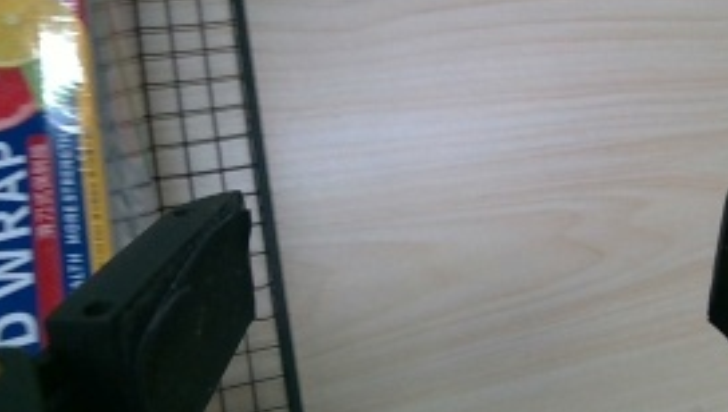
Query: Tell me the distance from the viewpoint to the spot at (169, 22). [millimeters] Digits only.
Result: 258
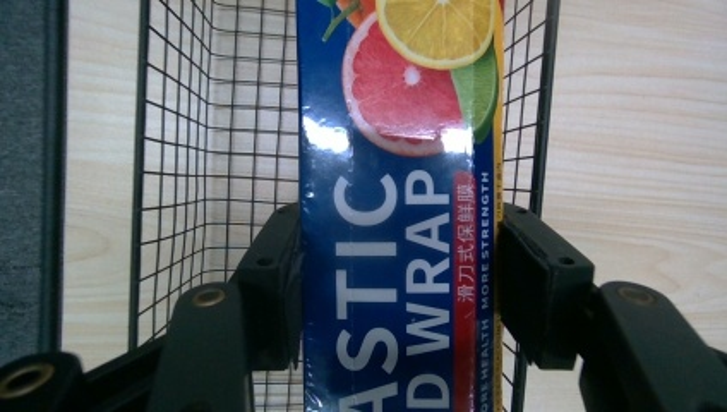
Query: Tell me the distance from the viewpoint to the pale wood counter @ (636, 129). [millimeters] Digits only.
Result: 231
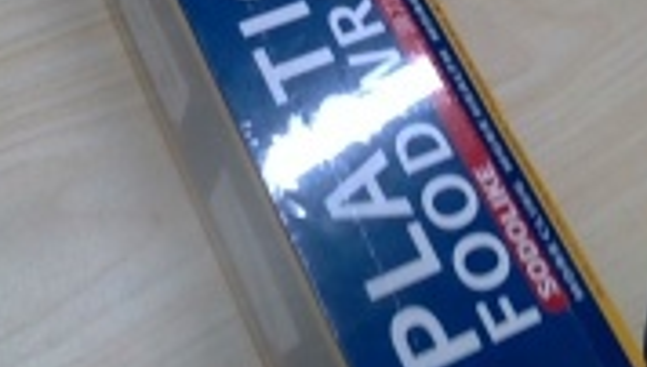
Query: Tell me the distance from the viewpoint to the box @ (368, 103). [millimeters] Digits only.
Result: 142
